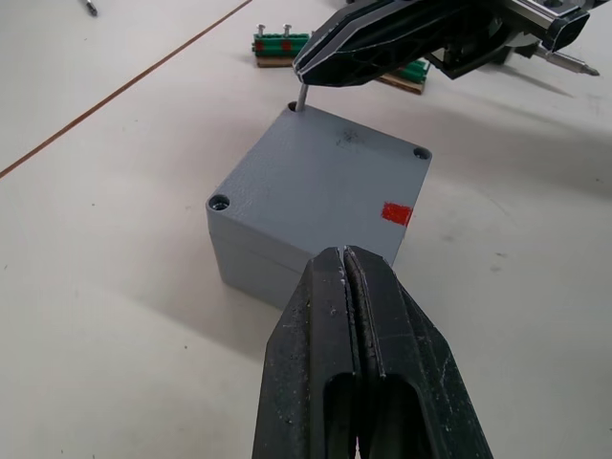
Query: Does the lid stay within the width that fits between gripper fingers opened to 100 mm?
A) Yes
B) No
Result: A
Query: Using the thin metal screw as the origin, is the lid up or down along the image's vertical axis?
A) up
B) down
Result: B
